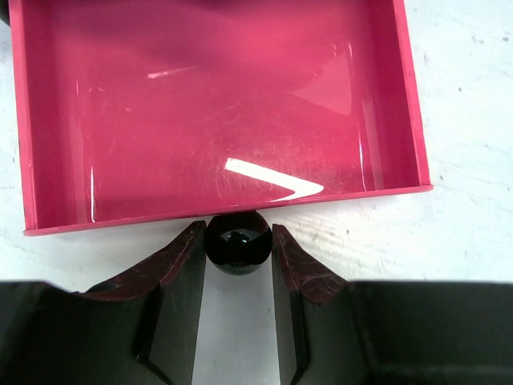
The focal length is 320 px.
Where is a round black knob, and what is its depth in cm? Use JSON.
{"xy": [237, 238], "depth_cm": 12.8}
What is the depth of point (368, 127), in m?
0.175
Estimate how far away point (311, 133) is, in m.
0.174
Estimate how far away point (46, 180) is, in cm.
14.2
